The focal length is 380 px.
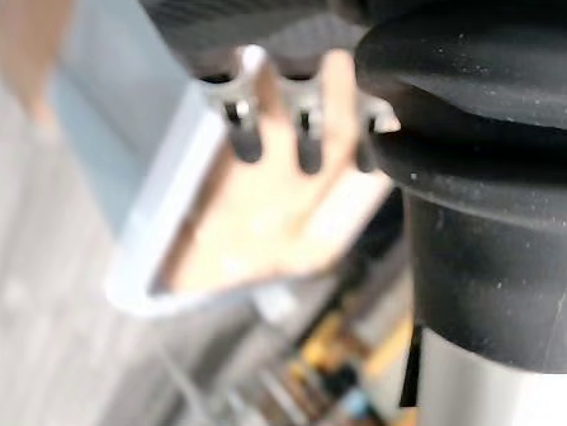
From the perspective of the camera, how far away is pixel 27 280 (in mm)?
1077

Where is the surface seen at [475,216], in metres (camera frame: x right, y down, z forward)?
(0.037, 0.001, 0.070)

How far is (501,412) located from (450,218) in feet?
0.19

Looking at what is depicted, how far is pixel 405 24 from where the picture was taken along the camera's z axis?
6.7cm

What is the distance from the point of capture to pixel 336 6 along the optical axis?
83 mm

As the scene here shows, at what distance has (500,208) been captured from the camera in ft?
0.20

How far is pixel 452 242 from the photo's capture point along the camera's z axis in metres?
0.09

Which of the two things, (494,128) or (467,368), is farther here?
(467,368)

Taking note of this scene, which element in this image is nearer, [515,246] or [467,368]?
[515,246]

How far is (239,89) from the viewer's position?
173mm

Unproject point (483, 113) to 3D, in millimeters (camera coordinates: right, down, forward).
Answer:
(33, -16, 61)

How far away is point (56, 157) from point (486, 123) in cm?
98.1

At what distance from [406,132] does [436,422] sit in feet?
0.28

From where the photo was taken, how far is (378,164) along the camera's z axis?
0.09 m

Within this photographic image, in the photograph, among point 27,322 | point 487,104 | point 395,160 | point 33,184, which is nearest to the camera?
point 487,104

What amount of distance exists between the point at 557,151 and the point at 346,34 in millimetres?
66

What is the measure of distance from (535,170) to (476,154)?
0.41 inches

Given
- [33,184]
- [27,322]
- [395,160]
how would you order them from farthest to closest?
[27,322] > [33,184] > [395,160]

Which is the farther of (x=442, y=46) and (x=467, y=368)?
(x=467, y=368)

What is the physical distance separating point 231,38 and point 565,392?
124 mm

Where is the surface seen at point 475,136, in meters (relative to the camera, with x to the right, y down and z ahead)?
(0.034, -0.014, 0.067)

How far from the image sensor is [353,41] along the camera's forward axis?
108 millimetres

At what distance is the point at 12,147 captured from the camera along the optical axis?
81.7cm
